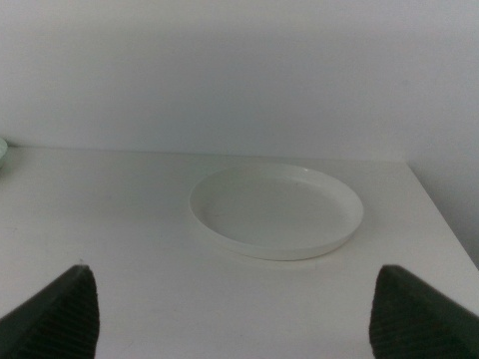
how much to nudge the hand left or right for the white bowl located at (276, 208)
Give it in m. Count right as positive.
0.065
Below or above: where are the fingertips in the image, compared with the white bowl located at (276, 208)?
below
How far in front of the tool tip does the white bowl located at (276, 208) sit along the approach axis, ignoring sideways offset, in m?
0.364
